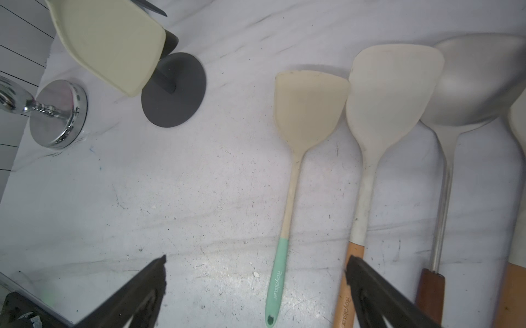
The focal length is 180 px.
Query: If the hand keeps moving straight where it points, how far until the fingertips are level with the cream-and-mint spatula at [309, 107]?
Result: 194 mm.
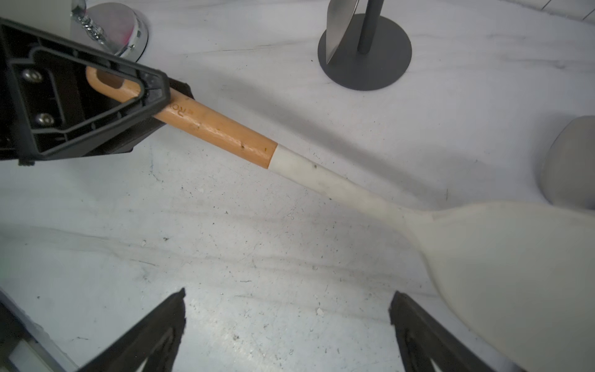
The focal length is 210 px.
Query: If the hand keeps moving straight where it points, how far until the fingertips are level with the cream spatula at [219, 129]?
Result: 65 mm.
